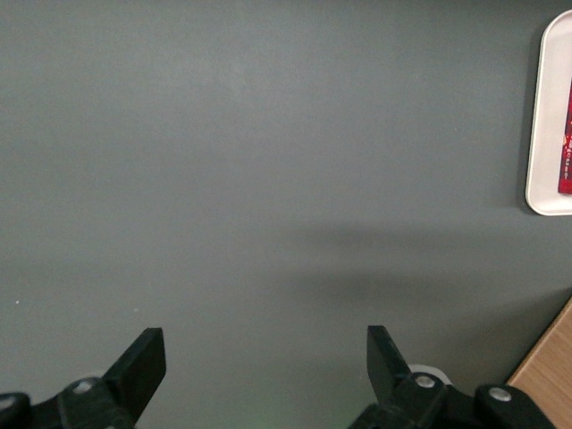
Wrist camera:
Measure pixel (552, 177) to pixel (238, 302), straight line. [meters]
0.497
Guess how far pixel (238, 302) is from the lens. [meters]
0.554
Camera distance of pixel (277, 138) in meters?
0.495
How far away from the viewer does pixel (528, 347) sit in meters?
0.543
